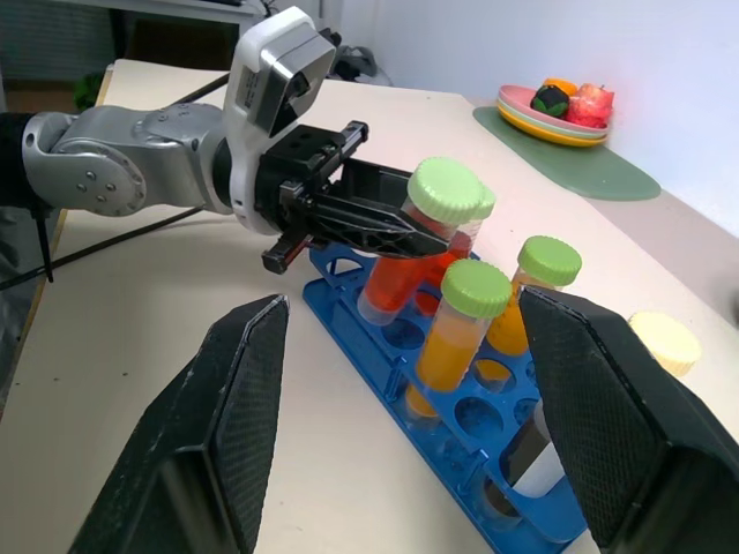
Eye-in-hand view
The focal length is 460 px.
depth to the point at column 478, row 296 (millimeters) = 223
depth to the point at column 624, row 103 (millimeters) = 719
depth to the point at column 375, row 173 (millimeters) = 286
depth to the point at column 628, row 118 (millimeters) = 714
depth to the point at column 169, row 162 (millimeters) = 258
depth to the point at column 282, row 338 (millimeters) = 95
